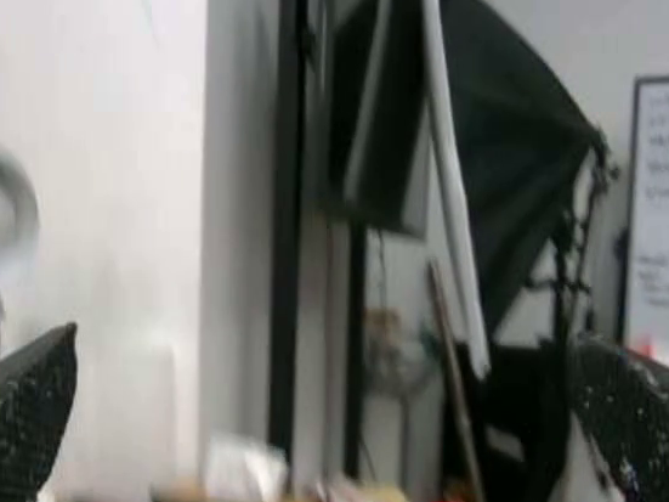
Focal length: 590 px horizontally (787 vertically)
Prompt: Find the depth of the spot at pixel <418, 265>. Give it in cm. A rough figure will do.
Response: 272 centimeters.

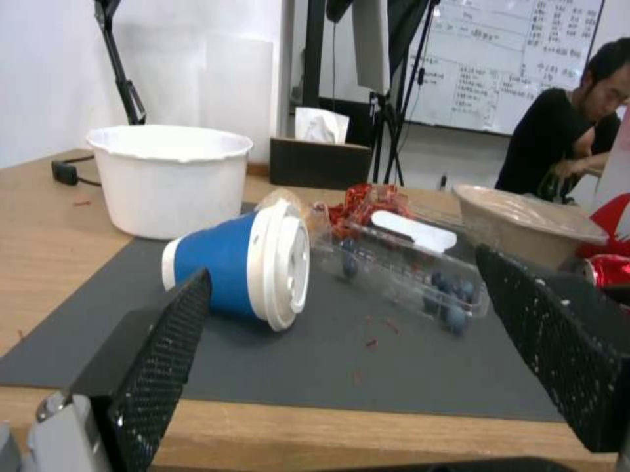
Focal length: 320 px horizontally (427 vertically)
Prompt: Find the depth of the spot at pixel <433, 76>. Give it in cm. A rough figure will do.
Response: 245 centimeters.

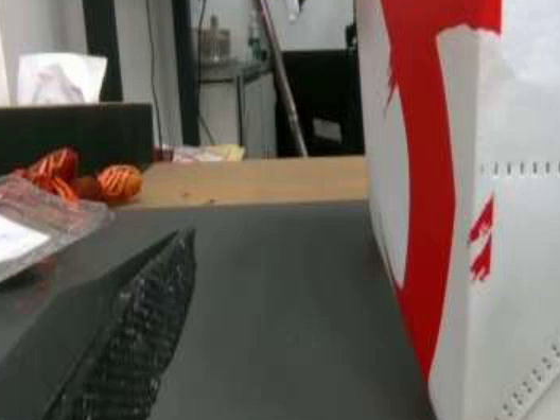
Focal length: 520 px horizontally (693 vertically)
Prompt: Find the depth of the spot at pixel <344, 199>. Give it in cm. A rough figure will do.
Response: 60 centimeters.

